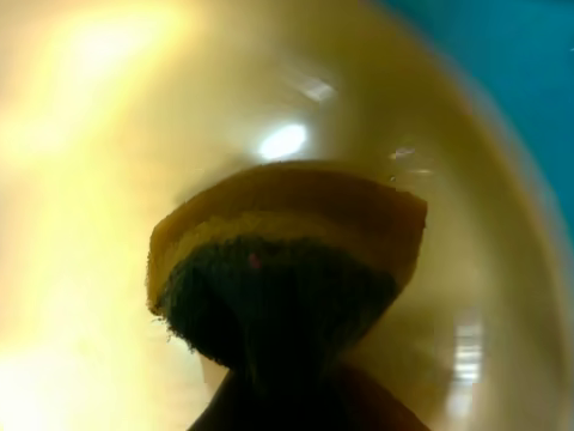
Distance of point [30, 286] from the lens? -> About 10.6 centimetres
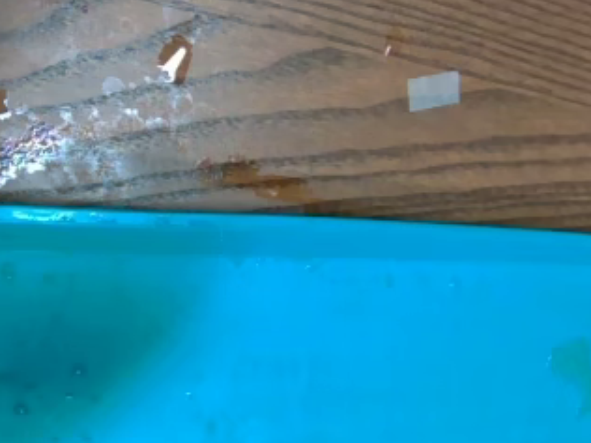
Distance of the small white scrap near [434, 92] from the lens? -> About 24.2 centimetres
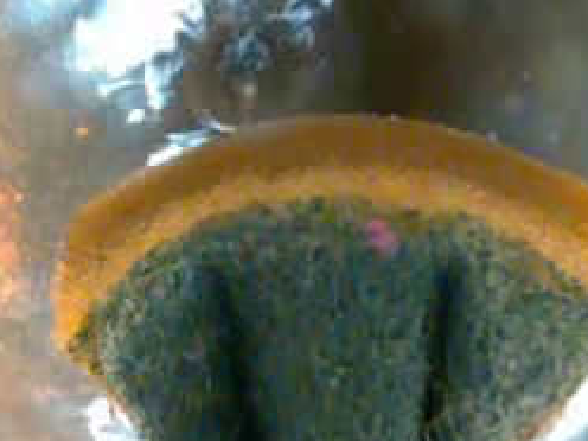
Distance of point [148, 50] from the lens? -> About 11.8 centimetres
